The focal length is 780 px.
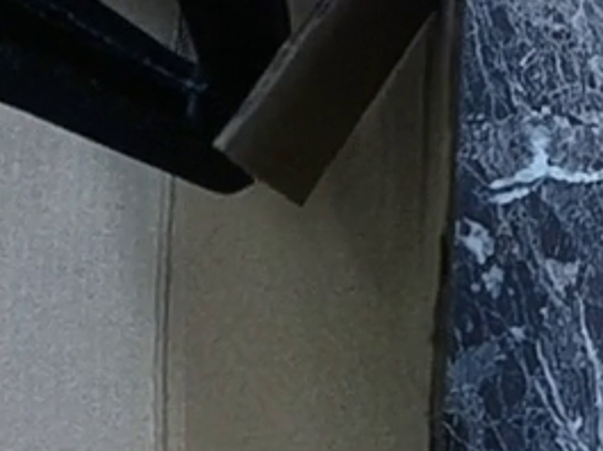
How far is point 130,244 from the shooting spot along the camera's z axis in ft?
0.651

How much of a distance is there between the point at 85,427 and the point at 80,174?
0.064 metres

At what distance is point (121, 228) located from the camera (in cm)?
19.9

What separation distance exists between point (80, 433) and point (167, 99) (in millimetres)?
119

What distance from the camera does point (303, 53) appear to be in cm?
9.2

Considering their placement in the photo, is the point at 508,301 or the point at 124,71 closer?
the point at 124,71

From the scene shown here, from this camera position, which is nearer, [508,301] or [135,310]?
[135,310]

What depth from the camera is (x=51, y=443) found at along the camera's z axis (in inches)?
7.22

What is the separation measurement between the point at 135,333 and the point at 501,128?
0.157 meters

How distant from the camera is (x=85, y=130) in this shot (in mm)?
94

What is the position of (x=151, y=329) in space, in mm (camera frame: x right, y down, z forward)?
(-38, 26, 195)

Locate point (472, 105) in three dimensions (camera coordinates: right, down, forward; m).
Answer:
(0.062, -0.044, 0.279)

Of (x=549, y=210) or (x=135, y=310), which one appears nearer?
(x=135, y=310)

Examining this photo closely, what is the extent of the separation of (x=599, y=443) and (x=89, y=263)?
0.183m

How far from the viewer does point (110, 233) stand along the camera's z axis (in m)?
0.198

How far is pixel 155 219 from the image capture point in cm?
20.1

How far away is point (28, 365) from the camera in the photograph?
18.7 cm

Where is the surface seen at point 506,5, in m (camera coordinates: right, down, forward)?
(0.080, -0.088, 0.294)

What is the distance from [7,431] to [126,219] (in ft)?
0.203

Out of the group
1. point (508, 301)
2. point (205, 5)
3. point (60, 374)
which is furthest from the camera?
point (508, 301)

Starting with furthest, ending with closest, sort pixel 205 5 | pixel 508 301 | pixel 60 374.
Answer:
pixel 508 301 > pixel 60 374 > pixel 205 5

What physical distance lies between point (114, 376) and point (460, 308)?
11.9 centimetres

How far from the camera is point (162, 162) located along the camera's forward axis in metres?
0.100
